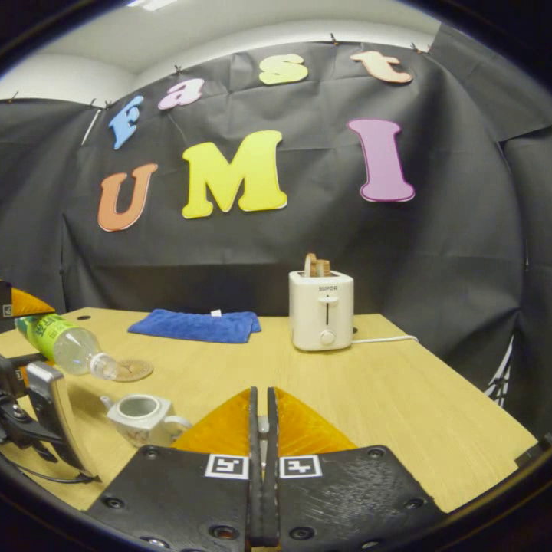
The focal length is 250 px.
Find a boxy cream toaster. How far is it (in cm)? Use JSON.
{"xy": [322, 294], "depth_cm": 47.7}
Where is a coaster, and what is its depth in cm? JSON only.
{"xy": [135, 370], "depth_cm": 40.9}
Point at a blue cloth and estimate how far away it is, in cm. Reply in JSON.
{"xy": [227, 328], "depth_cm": 66.1}
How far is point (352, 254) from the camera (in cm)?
68.1
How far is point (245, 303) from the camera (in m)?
0.814
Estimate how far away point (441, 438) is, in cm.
18.3
